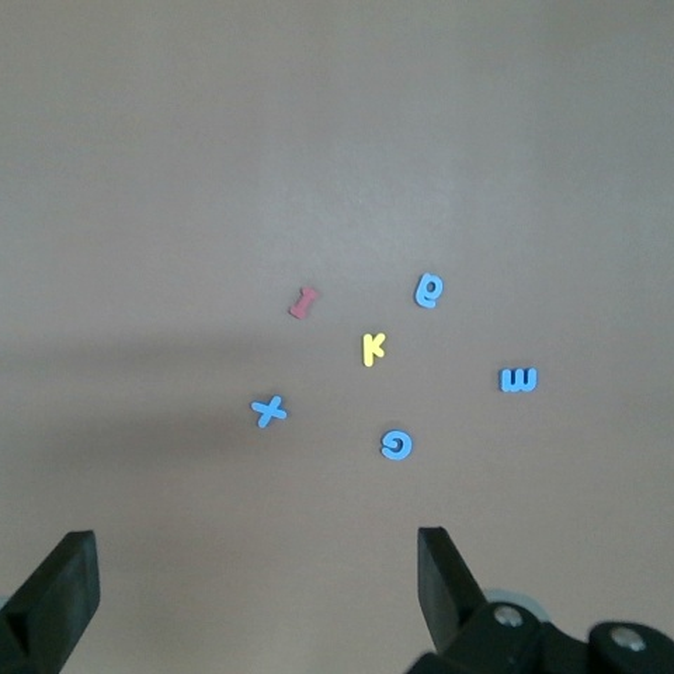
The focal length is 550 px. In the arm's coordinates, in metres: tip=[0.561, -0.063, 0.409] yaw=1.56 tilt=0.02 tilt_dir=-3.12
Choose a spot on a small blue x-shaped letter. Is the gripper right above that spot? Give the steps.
Small blue x-shaped letter: pixel (268, 410)
Spot straight below the gripper: (281, 359)
Error right in the image ~ -0.013 m
Error up in the image ~ -0.054 m
Image right, in the arm's axes = (cos(yaw), sin(yaw)) = (cos(1.56), sin(1.56)) = (0.011, 1.000)
Image up, in the arm's axes = (-sin(yaw), cos(yaw)) = (-1.000, 0.011)
Move = error right * image right + error up * image up = -0.013 * (0.011, 1.000) + (-0.054) * (-1.000, 0.011) = (0.054, -0.014) m
Target = tip + move = (0.561, -0.063) + (0.054, -0.014) = (0.615, -0.077) m
Distance to move = sqrt(0.054**2 + (-0.014)**2) = 0.056 m
Lined up (within 0.02 m)? 0.056 >= 0.02, so no
